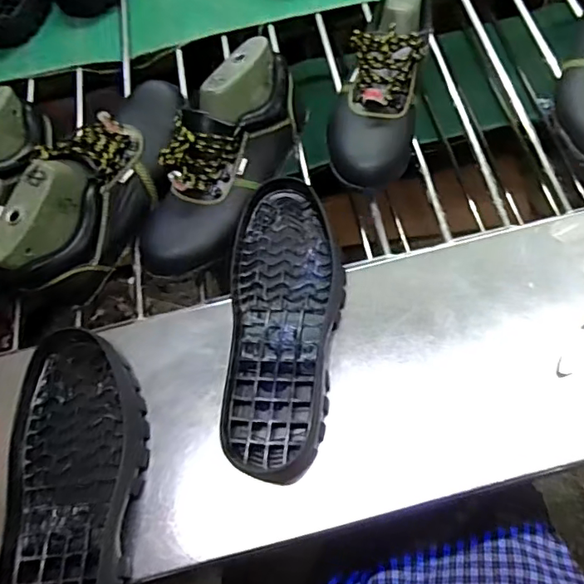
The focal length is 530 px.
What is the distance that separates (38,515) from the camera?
18.45 inches

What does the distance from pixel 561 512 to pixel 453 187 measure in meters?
0.679

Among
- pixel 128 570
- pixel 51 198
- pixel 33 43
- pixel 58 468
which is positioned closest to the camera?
pixel 128 570

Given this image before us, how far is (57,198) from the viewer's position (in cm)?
55.6

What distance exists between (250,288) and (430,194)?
0.797 ft

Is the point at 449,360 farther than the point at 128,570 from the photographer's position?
Yes

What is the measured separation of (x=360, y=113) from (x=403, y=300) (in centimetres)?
23.3

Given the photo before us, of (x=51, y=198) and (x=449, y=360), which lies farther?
(x=51, y=198)

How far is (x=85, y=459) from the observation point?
49.6 cm

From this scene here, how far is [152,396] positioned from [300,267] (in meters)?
0.191

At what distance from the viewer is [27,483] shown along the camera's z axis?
0.486 m

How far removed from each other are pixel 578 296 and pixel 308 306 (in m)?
0.263

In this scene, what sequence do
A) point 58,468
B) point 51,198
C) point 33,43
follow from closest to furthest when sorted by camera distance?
point 58,468 < point 51,198 < point 33,43

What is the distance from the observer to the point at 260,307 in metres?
0.535

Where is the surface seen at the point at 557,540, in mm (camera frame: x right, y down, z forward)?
(297, 278, 563)

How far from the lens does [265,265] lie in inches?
21.99

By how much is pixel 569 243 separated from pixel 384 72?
10.82 inches

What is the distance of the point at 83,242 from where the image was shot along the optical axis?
0.578 meters

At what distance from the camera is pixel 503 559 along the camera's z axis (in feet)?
1.763

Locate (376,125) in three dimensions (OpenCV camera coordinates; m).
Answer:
(0.099, -0.189, 0.597)

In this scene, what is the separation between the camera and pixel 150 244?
0.574m

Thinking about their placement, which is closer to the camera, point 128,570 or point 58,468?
point 128,570

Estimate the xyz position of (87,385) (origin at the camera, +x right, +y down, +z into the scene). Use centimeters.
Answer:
(-18.9, 8.8, 52.5)
